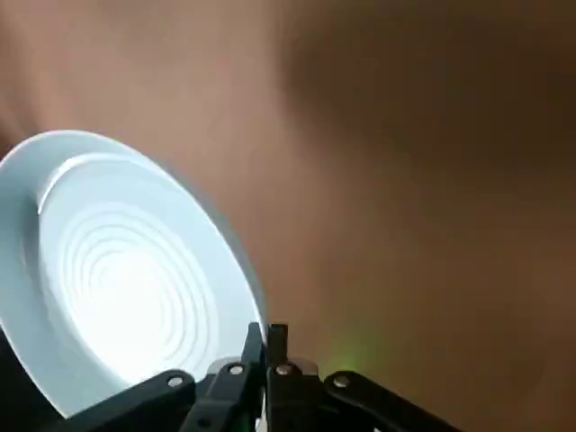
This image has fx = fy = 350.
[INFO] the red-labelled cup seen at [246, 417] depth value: no red-labelled cup in this image
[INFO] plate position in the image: [117, 280]
